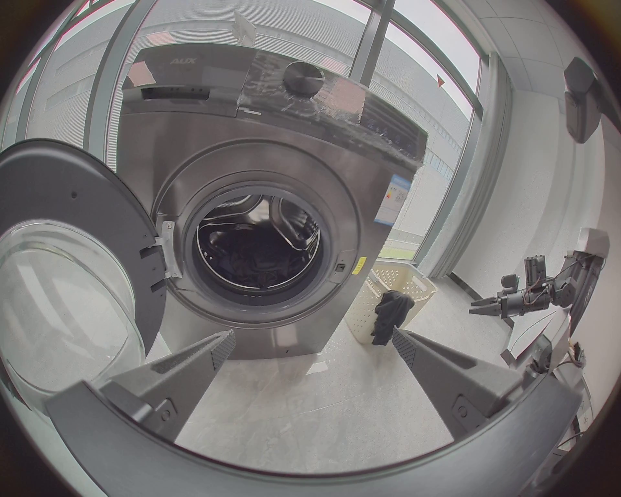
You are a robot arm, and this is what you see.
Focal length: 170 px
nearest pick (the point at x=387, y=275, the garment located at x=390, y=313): garment located at x=390, y=313
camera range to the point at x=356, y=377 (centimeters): 58
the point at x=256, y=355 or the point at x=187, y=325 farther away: point at x=256, y=355
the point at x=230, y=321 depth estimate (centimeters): 41
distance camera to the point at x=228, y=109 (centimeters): 18
